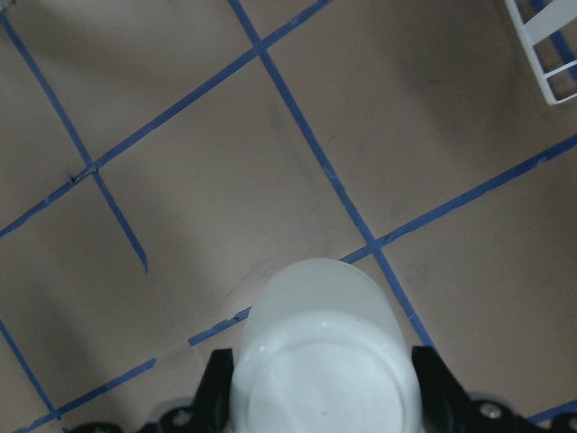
The camera sees the surface at x=428, y=103 at a depth of 411 mm.
Looking through the camera, the surface at x=224, y=171 is about 466 mm away.
The estimated depth of the surface at x=242, y=90 from the camera is 447 mm.
